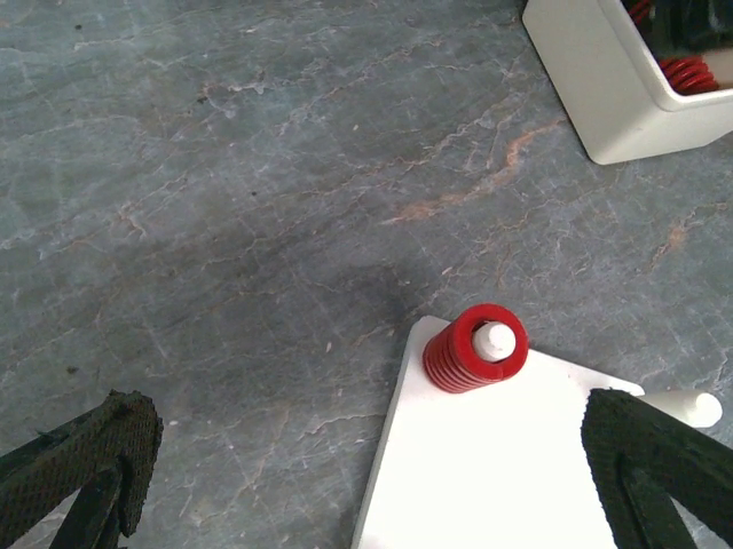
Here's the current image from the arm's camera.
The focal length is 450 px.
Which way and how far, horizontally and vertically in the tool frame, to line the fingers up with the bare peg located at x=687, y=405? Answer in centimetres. It's 11.7 centimeters to the right and 4.3 centimeters down in the gripper's frame.
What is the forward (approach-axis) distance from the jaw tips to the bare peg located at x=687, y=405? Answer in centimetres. The bare peg located at x=687, y=405: 5.9 centimeters.
